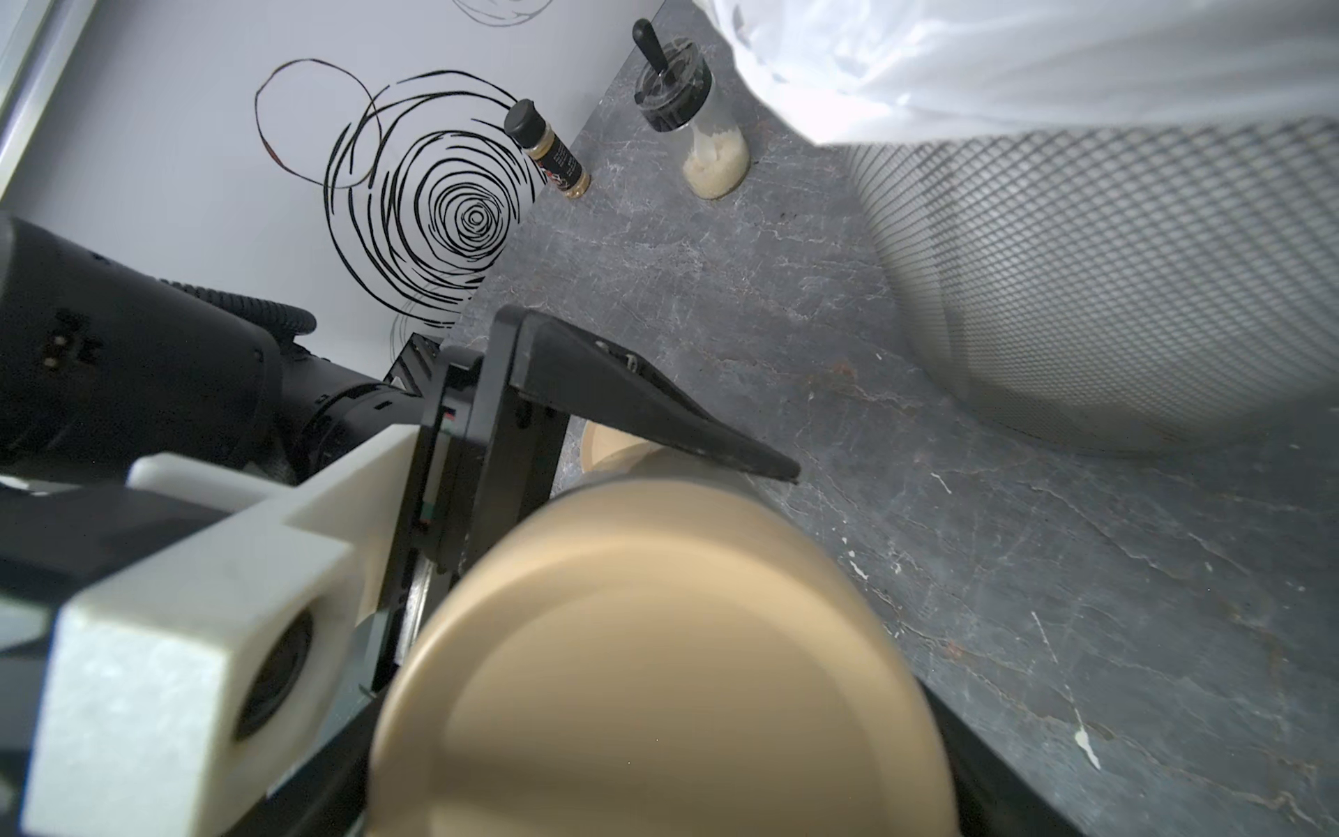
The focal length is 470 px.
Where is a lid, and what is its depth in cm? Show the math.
Pixel: (671, 94)
Edge pixels: (648, 63), (700, 108)
Span in the image = √((700 - 648)² + (108 - 63)²) = 69 px
Real span ≈ 5.2 cm
Depth = focal length × real span / span in the image = 470 × 5.2 / 69 = 35.4 cm
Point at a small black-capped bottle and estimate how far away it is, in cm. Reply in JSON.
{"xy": [527, 126], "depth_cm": 50.1}
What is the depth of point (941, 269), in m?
0.163
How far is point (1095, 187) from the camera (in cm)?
9.7
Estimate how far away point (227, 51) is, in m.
0.452
